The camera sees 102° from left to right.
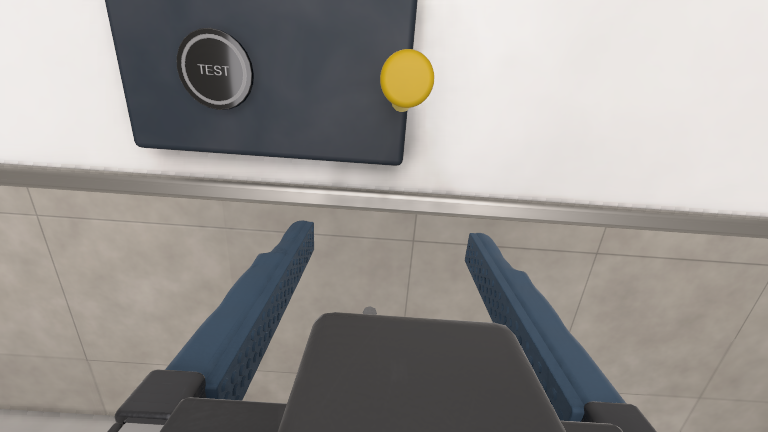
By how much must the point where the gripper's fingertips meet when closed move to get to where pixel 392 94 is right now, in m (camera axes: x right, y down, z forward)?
(0.000, -0.058, -0.052)

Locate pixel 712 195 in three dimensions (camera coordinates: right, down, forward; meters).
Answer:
(0.219, -0.014, 0.210)

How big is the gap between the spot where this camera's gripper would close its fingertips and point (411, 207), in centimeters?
4.9

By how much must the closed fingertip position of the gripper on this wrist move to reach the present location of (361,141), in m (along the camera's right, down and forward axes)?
(-0.017, -0.057, 0.015)

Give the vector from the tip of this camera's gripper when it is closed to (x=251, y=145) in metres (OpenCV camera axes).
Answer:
(-0.081, -0.055, 0.016)

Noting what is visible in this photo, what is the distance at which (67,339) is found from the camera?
118.2cm

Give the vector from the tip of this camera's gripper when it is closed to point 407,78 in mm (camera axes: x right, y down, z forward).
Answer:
(5, -63, -54)

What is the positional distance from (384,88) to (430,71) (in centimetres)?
1.8

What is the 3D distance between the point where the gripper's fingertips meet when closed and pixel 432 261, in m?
0.90

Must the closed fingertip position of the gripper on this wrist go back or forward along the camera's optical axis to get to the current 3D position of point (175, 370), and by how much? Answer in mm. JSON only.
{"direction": "back", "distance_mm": 97}

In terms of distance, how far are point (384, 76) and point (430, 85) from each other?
17mm

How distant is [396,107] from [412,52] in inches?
1.40

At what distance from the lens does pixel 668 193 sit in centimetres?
21.0

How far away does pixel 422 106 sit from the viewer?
19.3cm

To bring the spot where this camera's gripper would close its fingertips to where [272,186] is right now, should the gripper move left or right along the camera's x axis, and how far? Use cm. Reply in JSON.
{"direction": "left", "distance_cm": 7.7}

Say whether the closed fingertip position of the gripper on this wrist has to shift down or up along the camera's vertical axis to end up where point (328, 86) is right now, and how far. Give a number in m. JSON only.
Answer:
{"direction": "up", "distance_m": 0.084}

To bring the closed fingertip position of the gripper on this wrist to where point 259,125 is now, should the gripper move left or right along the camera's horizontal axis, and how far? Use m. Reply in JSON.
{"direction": "left", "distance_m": 0.075}

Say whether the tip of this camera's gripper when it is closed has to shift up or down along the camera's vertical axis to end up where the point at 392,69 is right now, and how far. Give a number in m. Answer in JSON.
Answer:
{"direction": "up", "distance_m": 0.066}

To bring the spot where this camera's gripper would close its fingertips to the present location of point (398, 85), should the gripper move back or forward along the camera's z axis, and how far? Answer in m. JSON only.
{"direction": "back", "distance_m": 0.053}

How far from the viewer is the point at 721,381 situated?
1.21m
